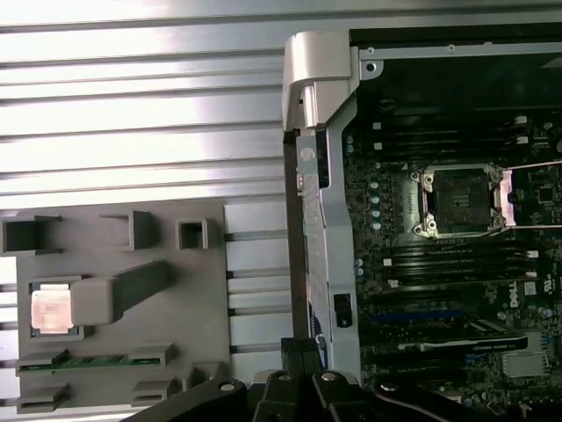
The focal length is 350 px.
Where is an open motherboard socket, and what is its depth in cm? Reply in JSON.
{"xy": [458, 202], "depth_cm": 35.7}
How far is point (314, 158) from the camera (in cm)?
22.2
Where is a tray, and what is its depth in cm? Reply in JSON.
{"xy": [202, 299], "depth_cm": 36.6}
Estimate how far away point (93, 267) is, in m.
0.364
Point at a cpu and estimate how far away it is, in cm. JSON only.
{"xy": [54, 309], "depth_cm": 34.6}
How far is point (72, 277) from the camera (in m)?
0.351
